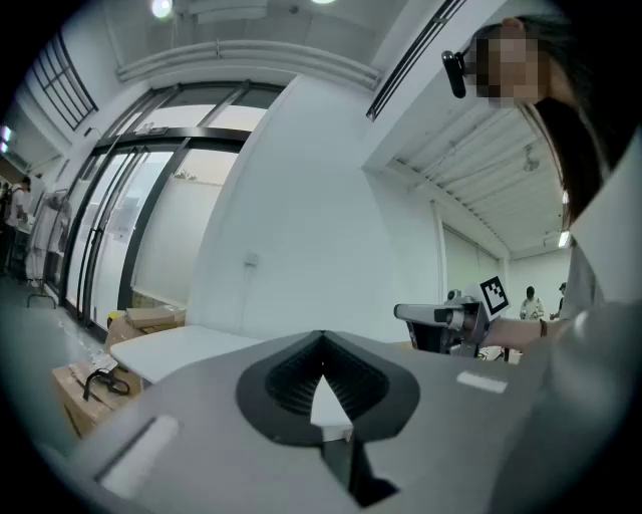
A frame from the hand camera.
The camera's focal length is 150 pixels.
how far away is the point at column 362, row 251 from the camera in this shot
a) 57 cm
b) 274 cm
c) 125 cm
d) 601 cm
c
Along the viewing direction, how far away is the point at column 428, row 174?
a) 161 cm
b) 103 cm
a
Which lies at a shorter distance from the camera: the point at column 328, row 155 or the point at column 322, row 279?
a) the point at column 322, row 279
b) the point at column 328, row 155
a
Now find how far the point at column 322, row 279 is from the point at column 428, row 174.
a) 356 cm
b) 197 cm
b
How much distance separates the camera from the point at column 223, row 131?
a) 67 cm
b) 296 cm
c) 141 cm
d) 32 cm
c
